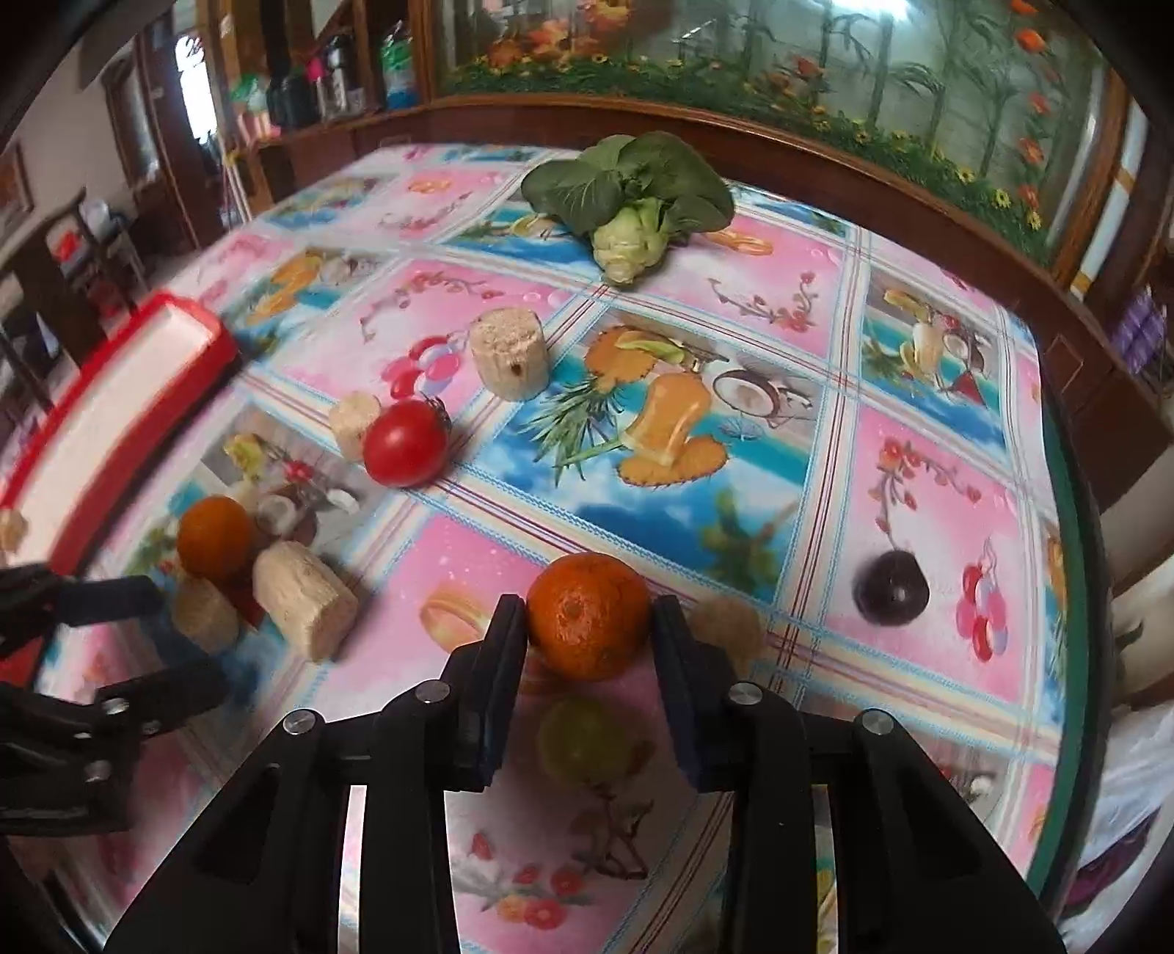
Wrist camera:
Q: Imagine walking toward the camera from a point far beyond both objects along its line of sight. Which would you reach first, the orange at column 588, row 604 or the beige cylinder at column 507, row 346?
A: the beige cylinder
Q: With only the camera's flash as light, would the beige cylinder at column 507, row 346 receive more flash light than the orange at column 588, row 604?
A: no
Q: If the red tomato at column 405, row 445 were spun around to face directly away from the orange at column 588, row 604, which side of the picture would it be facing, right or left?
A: left
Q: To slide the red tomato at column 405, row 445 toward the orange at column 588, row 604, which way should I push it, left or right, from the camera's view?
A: right
